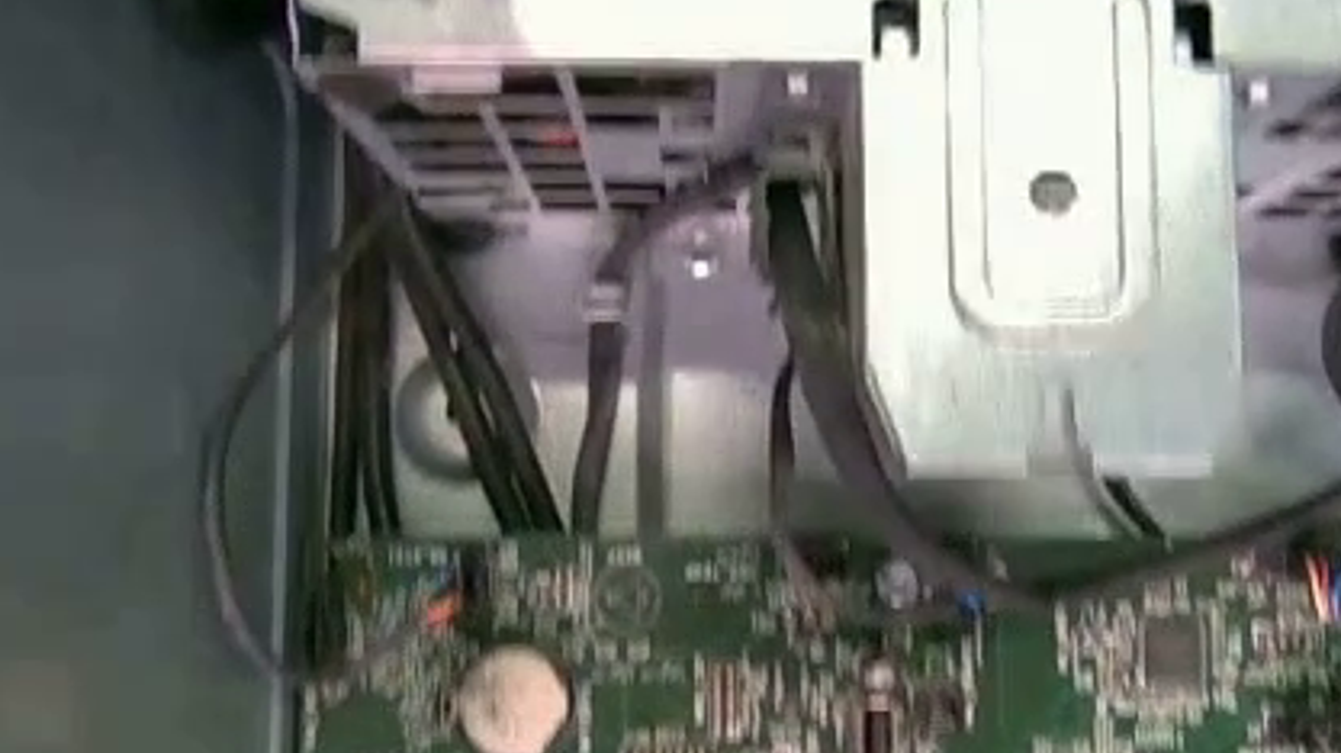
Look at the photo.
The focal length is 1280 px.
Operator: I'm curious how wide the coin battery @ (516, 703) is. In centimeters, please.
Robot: I'd put it at 2.1 cm.
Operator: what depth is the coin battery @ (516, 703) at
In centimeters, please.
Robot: 23.0 cm or so.
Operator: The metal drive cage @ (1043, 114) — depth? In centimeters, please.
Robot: Approximately 16.3 cm.
